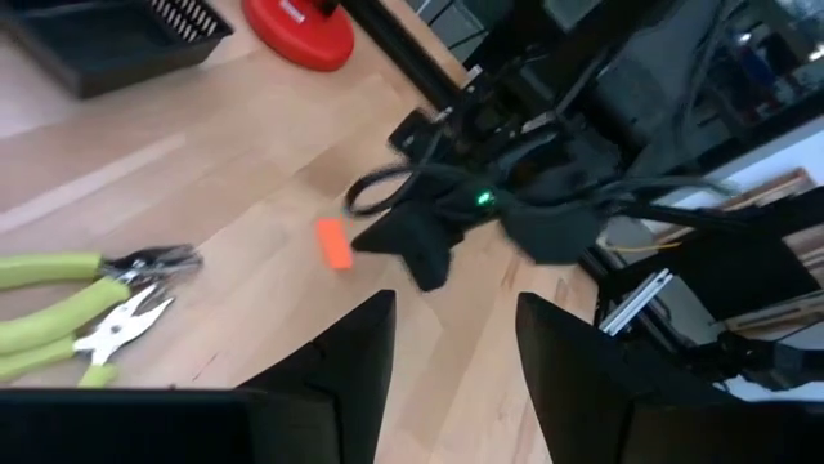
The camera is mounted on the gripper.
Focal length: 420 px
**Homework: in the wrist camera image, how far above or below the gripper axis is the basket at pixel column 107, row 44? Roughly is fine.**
Up: 9 centimetres.

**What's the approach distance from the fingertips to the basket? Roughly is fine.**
31 centimetres.

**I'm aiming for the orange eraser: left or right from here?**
Left.

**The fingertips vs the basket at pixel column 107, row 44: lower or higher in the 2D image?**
Lower.

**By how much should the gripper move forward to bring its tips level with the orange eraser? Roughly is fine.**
30 centimetres.

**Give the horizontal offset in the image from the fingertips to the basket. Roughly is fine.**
Left: 29 centimetres.

